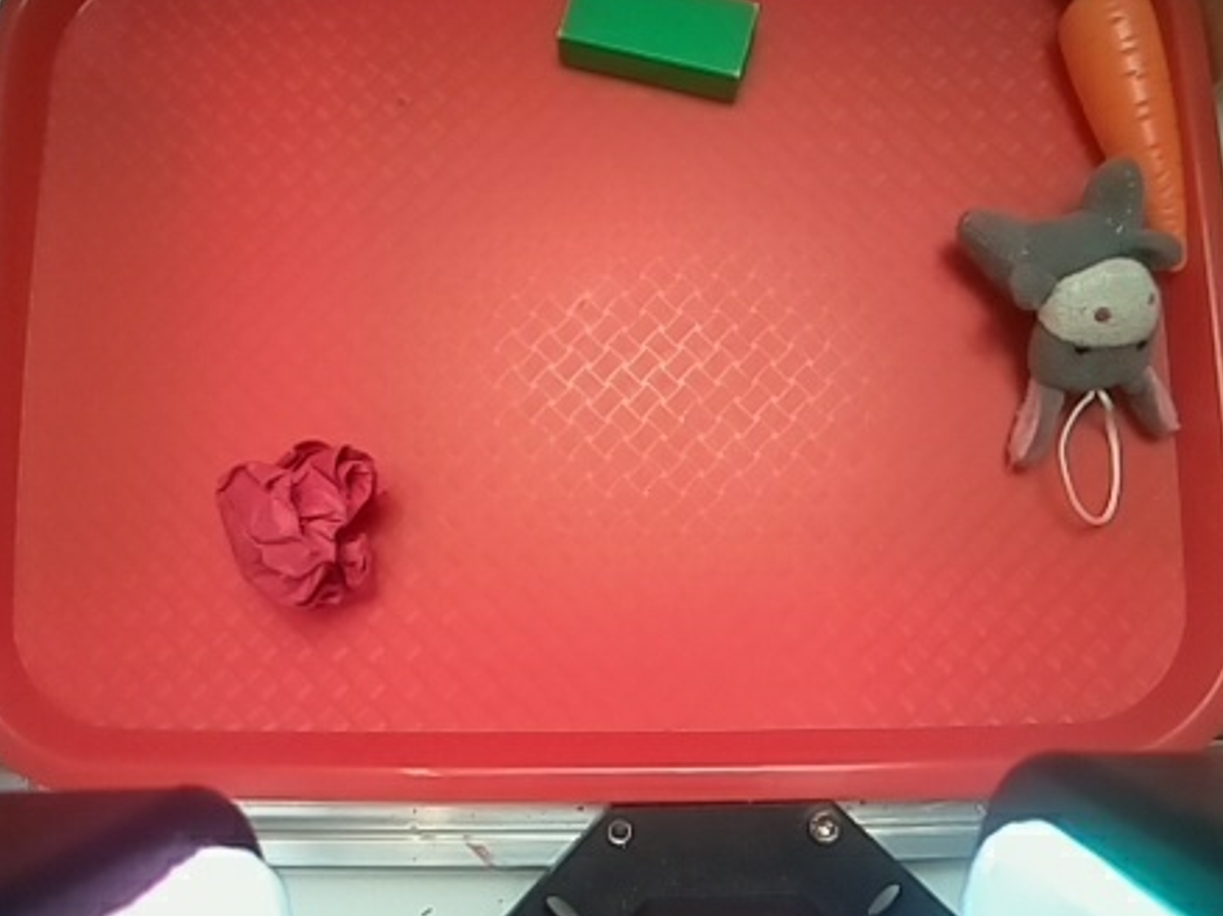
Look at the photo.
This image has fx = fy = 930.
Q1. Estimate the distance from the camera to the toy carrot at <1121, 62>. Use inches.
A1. The depth is 12.3 inches.

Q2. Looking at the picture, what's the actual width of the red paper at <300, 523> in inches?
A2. Probably around 1.9 inches.

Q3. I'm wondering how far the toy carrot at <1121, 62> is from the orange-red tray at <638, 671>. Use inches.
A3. About 10.8 inches, straight-line.

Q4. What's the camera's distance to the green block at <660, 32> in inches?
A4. It's roughly 13.0 inches from the lens.

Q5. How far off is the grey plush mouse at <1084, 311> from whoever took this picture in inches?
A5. Estimated at 11.3 inches.

